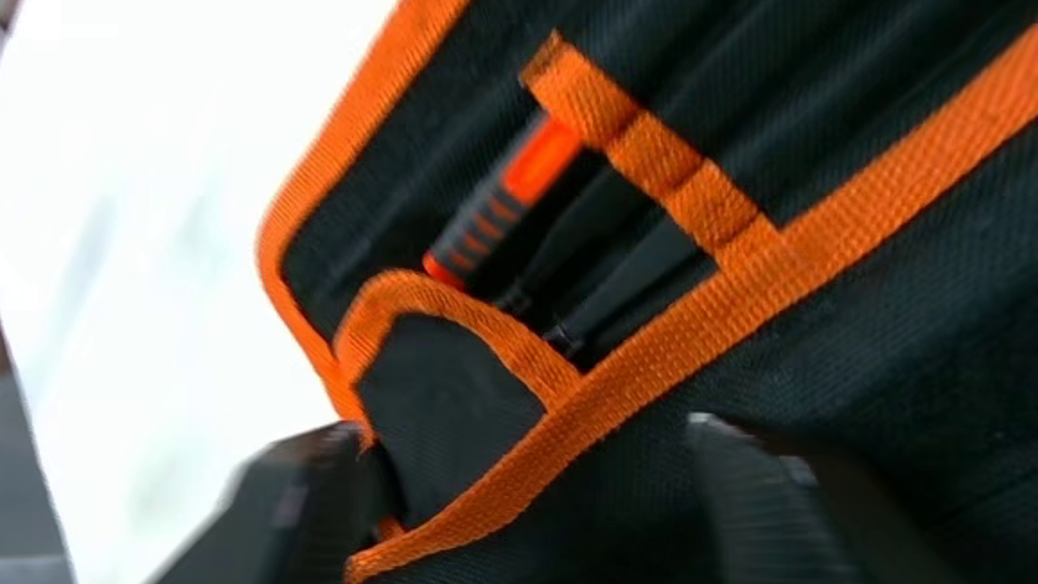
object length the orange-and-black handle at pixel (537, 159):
0.036 m
